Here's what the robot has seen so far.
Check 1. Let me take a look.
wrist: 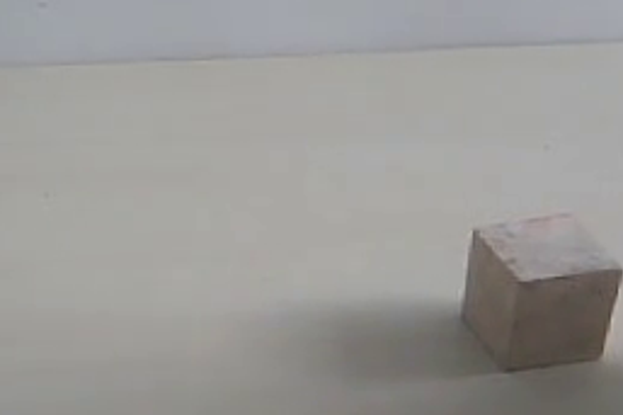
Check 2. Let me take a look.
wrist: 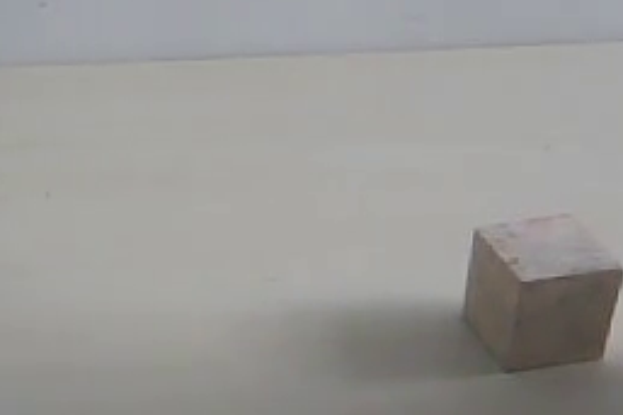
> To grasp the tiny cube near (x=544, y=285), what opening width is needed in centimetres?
5.5 cm
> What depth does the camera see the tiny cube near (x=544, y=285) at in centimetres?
41.6 cm or so.
